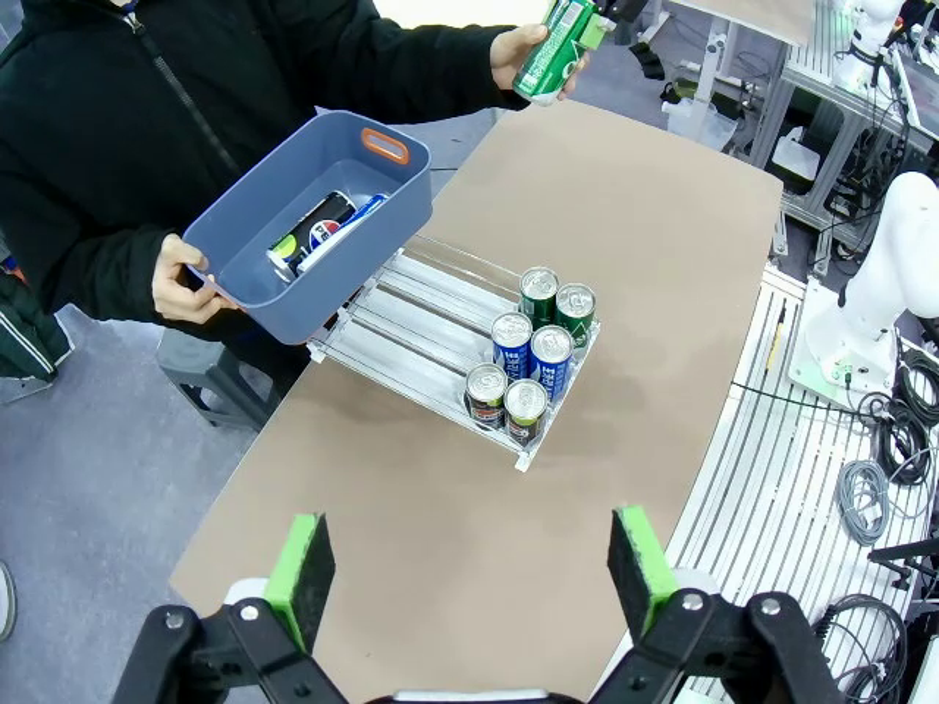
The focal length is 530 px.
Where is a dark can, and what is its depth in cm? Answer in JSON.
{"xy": [525, 396], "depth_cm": 62.3}
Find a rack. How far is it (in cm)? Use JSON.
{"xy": [413, 330], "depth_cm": 81.7}
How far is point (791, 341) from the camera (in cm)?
90.2
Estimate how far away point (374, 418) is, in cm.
76.1
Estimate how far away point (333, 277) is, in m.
0.566
